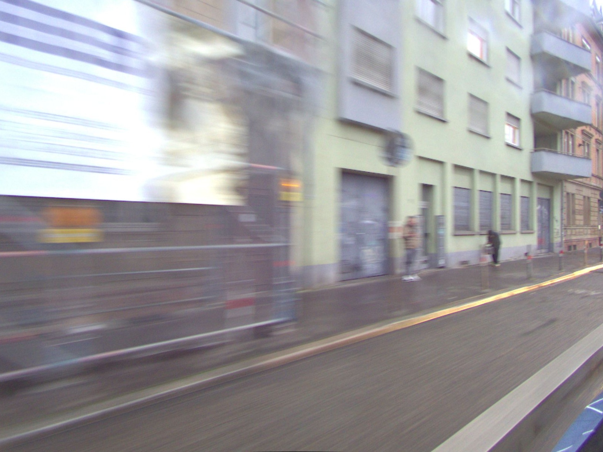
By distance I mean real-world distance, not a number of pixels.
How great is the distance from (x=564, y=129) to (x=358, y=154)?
1796cm

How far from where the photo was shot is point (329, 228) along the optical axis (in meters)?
9.00

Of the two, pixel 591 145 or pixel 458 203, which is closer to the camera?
pixel 458 203

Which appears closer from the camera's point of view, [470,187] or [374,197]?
[374,197]

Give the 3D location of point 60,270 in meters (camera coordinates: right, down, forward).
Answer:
(-3.52, 0.62, 5.43)

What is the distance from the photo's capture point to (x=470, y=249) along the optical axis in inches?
540

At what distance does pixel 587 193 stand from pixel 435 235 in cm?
1888

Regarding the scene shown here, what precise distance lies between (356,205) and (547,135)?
17.5m

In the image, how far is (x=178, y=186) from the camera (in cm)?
408

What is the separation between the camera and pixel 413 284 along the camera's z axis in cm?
926

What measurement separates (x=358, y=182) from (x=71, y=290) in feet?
23.2

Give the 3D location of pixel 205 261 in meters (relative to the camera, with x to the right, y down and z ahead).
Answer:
(-1.75, 0.63, 6.86)

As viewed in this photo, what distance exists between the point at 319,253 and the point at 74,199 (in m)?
5.95

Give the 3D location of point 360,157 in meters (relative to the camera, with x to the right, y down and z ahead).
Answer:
(1.53, -1.72, 9.71)

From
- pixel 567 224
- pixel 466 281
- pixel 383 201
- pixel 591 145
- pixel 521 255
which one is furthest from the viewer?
pixel 591 145

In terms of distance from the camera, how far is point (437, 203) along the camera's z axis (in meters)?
12.6

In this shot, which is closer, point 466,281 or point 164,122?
point 164,122

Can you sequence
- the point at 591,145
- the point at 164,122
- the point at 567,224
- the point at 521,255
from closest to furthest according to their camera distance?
the point at 164,122 < the point at 521,255 < the point at 567,224 < the point at 591,145

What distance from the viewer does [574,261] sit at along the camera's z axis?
15.0m

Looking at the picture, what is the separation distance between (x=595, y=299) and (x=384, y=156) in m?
5.39

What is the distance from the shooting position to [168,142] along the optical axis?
405cm

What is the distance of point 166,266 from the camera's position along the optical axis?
645cm

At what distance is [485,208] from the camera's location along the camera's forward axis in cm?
1511
